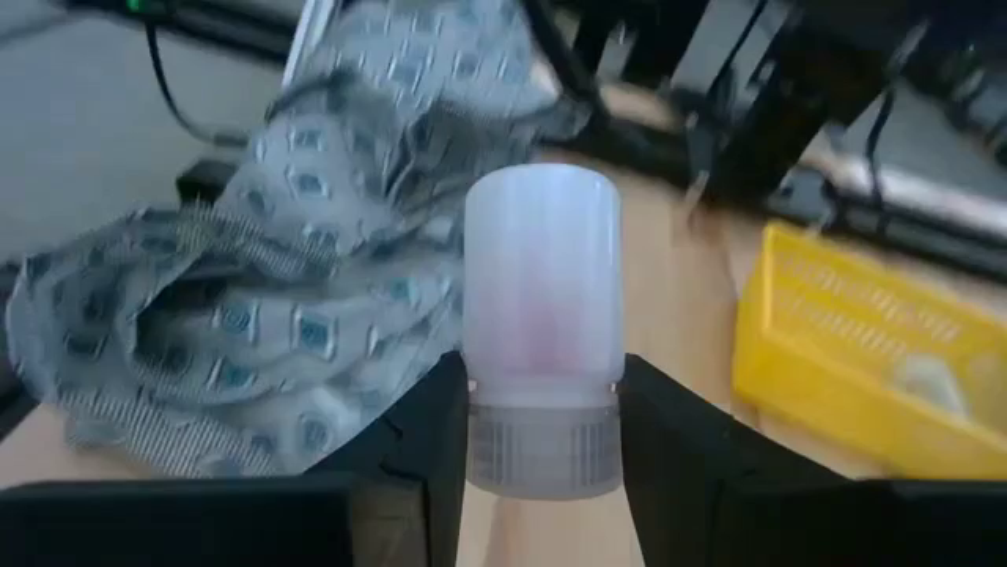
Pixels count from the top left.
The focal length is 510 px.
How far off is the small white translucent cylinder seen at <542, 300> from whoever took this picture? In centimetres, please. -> 9.4 centimetres.
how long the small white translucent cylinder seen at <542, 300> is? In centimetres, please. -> 6.2 centimetres.
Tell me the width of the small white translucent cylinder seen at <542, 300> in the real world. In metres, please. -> 0.031 metres.
